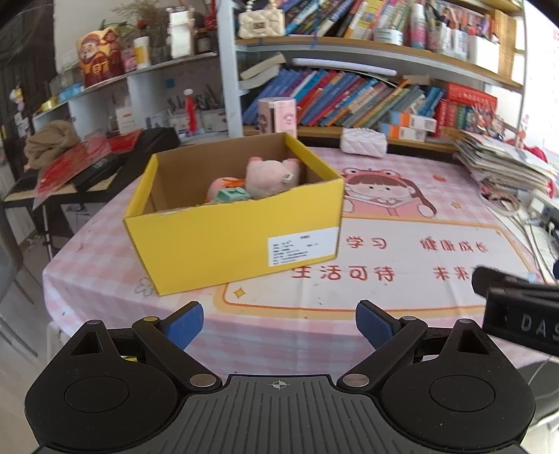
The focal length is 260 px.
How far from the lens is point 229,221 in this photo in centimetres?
26.3

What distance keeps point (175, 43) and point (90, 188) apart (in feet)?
1.53

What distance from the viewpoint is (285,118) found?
51.0 cm

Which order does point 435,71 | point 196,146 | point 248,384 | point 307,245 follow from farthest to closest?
point 435,71 > point 196,146 > point 307,245 > point 248,384

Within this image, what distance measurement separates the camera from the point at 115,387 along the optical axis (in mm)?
49

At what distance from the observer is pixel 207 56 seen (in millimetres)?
639

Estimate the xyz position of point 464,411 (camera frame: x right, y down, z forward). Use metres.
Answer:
(0.043, 0.040, 0.040)

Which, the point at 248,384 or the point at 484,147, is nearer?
the point at 248,384

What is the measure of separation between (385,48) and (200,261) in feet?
2.32

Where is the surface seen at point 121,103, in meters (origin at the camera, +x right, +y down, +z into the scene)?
(-0.775, -0.668, 0.961)

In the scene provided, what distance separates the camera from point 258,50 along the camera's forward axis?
2.186 ft

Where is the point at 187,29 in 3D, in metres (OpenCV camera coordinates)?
(-0.256, -0.580, 0.503)

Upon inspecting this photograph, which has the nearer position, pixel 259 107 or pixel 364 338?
pixel 364 338

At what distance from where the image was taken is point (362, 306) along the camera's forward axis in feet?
0.43

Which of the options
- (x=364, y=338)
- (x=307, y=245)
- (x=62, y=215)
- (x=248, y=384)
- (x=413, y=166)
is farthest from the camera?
(x=62, y=215)

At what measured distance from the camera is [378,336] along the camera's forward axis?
0.11 metres

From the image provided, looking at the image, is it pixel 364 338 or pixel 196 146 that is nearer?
pixel 364 338

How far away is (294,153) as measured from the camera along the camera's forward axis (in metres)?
0.41

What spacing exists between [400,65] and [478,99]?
0.30 meters

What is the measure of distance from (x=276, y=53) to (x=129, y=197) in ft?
1.90

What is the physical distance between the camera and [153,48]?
2.166ft

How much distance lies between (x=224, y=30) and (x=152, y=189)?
0.54 meters

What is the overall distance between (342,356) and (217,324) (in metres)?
0.15
